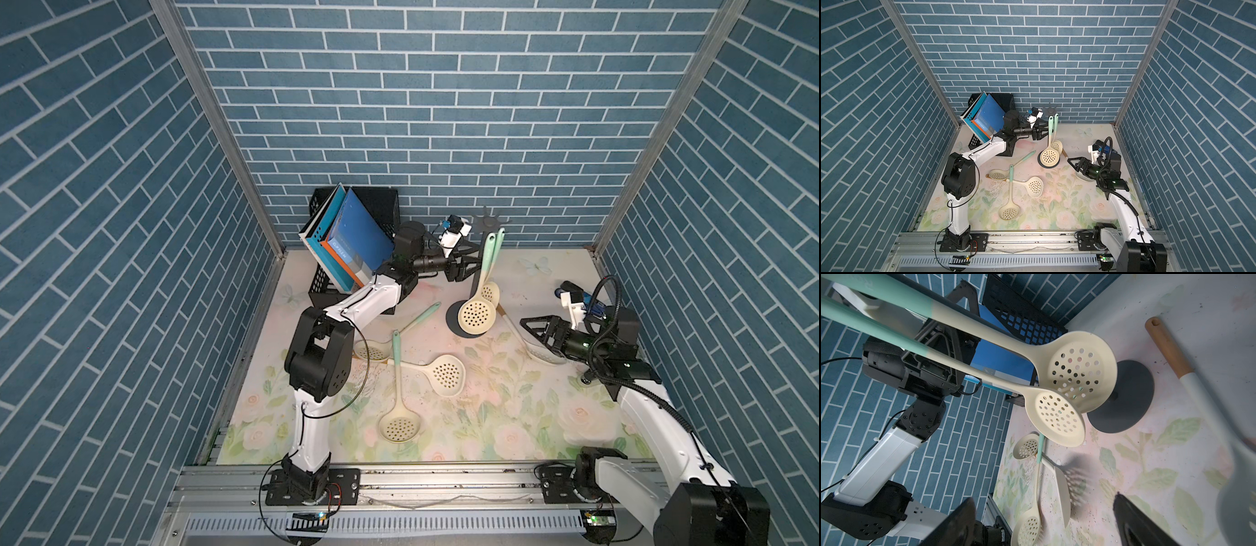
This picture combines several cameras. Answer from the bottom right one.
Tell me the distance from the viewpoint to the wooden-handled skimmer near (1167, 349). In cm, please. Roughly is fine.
The camera is 23 centimeters from the wooden-handled skimmer near (1167, 349).
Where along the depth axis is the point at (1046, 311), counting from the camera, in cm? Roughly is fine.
Estimated at 58 centimeters.
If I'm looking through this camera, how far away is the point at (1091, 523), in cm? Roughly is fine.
Close to 29 centimeters.
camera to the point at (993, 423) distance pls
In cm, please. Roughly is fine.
It's roughly 87 centimeters from the lens.
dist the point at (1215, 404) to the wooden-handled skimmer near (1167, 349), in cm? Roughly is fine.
Estimated: 10 centimeters.
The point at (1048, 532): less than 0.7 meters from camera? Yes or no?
Yes
